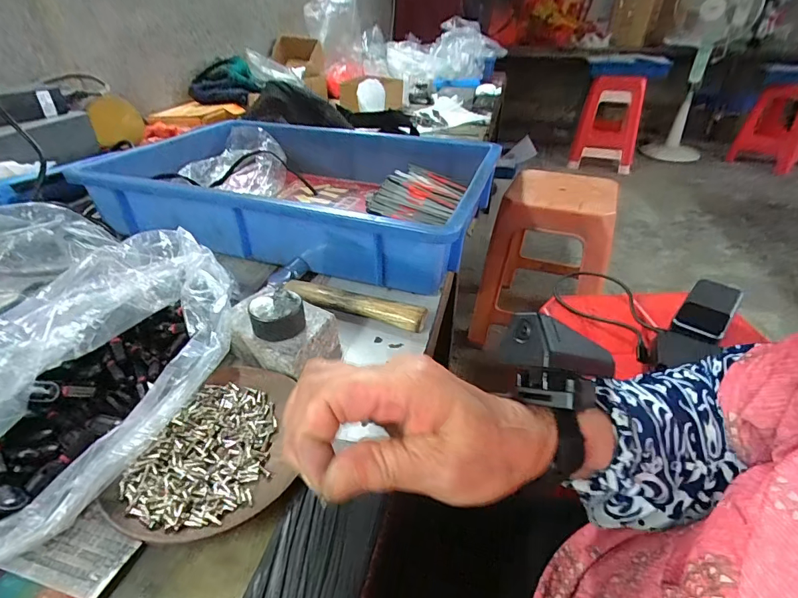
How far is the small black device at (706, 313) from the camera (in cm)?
54.3
